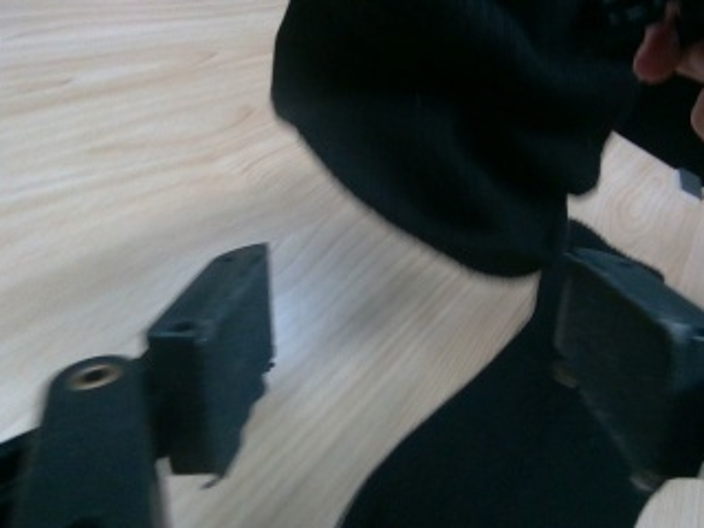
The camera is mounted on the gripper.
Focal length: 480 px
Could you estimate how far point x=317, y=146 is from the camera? Roughly 8.9 centimetres
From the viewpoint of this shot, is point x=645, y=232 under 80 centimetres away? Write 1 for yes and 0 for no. 1
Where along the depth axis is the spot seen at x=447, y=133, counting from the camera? Roughly 8.8 centimetres
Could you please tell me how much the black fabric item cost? I'm sorry, but the photo can't show what it cost.
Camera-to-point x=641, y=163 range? Roughly 42.6 centimetres
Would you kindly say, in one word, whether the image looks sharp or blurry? Blurry
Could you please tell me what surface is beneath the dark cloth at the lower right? A light wood-grain surface
